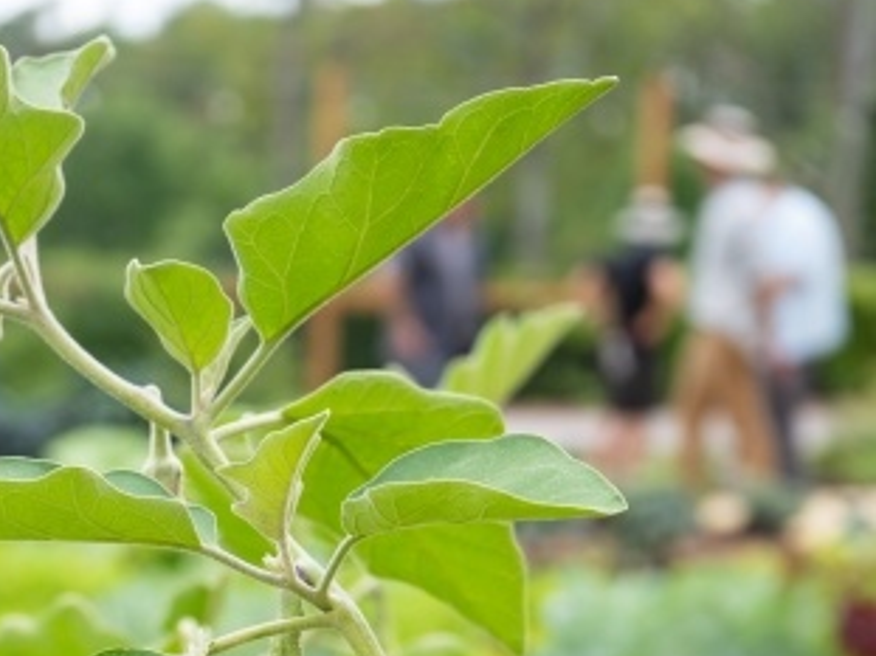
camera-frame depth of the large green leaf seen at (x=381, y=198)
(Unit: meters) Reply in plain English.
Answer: In this image, the depth of the large green leaf seen at (x=381, y=198) is roughly 1.21 meters.
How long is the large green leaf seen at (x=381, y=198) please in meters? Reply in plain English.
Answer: Taking its longest dimension, the large green leaf seen at (x=381, y=198) measures about 0.15 meters.
